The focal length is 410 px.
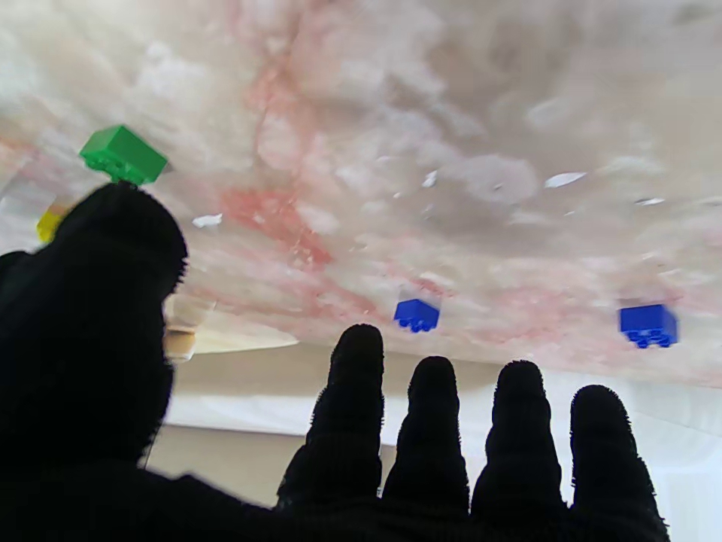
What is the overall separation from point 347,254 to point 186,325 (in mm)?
543

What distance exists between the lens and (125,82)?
0.720 ft

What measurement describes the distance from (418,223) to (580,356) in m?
0.278

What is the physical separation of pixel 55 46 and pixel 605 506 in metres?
0.287

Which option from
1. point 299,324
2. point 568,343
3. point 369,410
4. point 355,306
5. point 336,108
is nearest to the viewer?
point 369,410

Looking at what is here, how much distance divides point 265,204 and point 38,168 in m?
0.184

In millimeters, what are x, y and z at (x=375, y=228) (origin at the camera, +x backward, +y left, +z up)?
(-286, -11, 29)

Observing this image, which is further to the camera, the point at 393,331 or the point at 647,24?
the point at 393,331

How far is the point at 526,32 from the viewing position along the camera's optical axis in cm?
13.7

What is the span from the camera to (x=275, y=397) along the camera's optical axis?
63.1 cm

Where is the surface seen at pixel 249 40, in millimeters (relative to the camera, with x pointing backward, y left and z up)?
(-175, 45, 94)

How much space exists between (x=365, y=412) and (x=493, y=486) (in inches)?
1.58

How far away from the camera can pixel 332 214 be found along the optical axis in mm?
282

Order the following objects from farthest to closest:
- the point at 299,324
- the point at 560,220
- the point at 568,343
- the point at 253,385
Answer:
1. the point at 253,385
2. the point at 299,324
3. the point at 568,343
4. the point at 560,220

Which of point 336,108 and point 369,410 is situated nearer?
point 369,410

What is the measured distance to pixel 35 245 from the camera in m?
0.531

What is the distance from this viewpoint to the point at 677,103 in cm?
14.3

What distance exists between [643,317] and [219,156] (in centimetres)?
31.1

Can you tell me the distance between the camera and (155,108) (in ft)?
0.764

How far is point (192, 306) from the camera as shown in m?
0.628

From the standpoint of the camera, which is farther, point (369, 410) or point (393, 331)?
point (393, 331)

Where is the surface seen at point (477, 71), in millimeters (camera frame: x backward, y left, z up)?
(-157, -45, 78)

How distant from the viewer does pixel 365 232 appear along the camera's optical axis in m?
0.294
